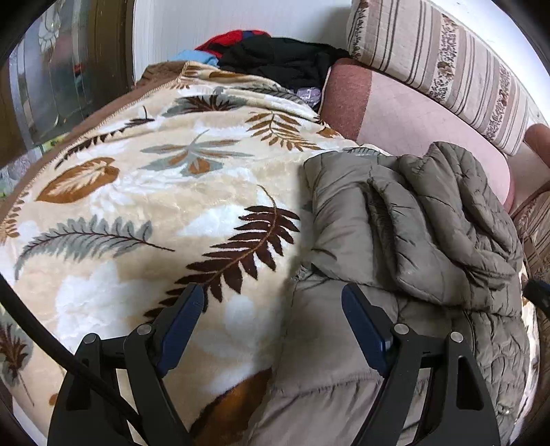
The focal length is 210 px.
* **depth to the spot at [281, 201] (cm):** 25.2
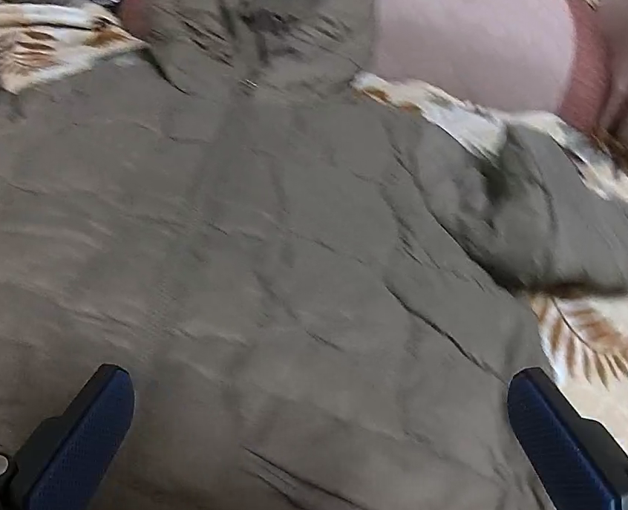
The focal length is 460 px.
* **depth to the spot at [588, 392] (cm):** 30.8
